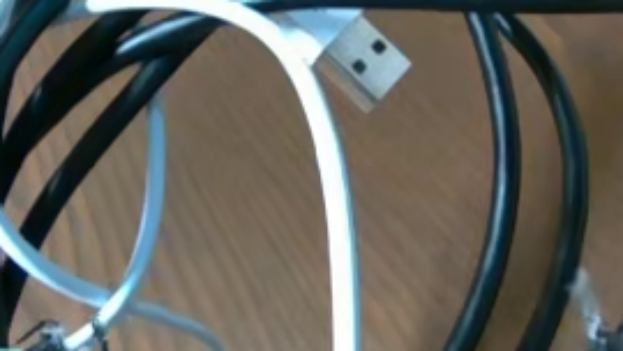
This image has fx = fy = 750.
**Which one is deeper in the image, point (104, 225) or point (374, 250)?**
point (104, 225)

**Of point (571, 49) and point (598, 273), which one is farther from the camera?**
point (571, 49)

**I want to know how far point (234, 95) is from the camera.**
28.8 cm

